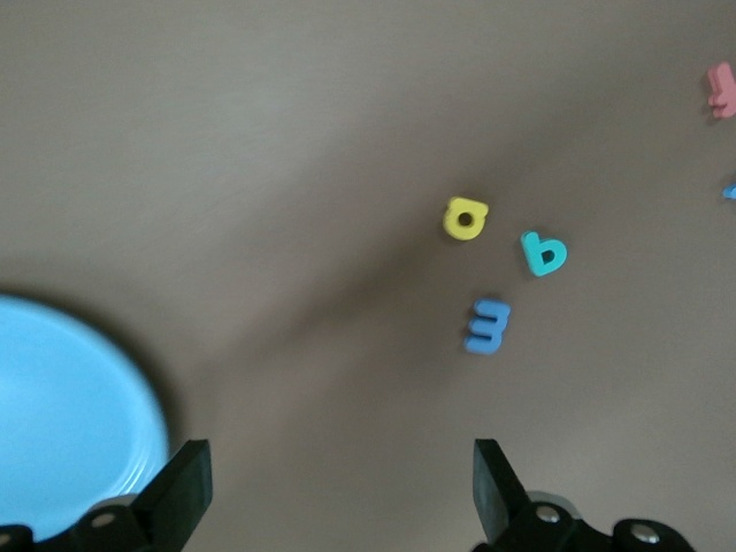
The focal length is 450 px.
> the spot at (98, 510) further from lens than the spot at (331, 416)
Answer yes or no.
No.
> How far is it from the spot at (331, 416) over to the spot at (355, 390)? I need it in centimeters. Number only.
2.6
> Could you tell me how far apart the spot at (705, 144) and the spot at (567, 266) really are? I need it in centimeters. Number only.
12.2
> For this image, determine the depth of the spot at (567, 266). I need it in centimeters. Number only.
31.0
